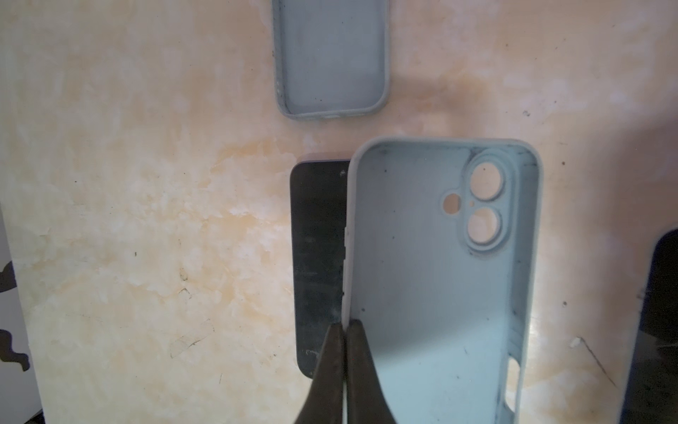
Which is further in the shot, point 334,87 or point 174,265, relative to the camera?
point 174,265

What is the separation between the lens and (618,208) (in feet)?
0.388

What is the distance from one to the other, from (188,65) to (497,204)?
22.6 centimetres

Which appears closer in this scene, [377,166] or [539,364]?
[377,166]

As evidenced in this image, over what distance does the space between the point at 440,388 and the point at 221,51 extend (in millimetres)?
233

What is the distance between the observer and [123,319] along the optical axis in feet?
0.810

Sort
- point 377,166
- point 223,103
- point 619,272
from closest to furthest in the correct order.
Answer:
point 377,166 < point 619,272 < point 223,103

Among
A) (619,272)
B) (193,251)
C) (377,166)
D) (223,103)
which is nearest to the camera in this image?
(377,166)

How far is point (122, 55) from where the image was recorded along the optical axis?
0.665ft

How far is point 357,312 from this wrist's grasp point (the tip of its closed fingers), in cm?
1.1

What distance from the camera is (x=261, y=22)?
0.162m

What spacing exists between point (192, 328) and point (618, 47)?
340mm

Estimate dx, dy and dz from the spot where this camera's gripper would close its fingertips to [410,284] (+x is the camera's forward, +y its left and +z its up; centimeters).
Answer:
(0.3, -2.9, 1.9)

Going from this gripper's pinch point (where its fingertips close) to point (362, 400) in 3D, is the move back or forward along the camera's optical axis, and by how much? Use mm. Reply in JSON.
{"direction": "back", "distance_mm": 35}

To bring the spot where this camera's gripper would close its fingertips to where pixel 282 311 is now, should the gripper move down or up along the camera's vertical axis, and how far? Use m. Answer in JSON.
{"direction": "down", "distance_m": 0.030}

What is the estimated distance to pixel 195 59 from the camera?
7.14 inches

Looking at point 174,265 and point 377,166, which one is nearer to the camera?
point 377,166

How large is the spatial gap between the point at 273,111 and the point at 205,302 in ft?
0.544

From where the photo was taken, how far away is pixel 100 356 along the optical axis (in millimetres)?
268

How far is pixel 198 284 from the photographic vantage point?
209 millimetres

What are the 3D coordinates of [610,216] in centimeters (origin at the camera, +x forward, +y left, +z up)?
(12.0, -13.5, -0.7)

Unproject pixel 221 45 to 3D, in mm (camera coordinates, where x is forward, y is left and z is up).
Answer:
(173, 89, 106)

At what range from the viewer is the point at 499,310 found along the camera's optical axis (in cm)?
10.0

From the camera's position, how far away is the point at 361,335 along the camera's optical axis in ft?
0.271

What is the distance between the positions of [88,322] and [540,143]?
0.443m

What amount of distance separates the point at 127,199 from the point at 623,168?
1.171 ft

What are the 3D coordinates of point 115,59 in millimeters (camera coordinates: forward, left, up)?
(206, 198, 115)
